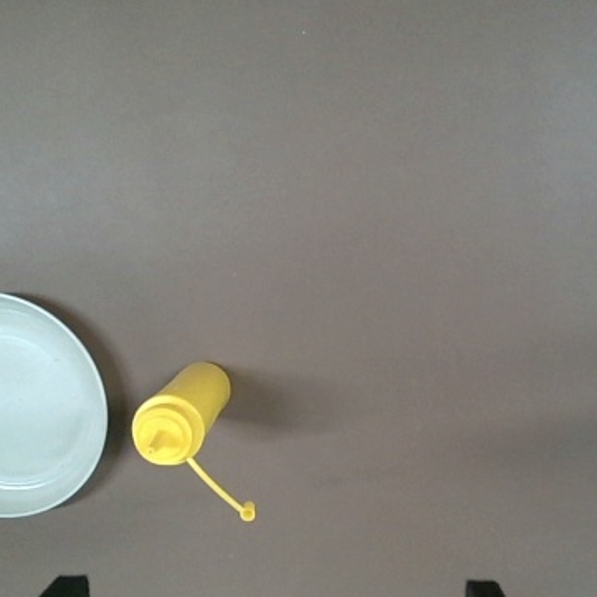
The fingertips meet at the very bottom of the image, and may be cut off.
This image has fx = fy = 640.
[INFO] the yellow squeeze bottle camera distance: 40.5 cm
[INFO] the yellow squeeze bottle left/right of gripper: Left
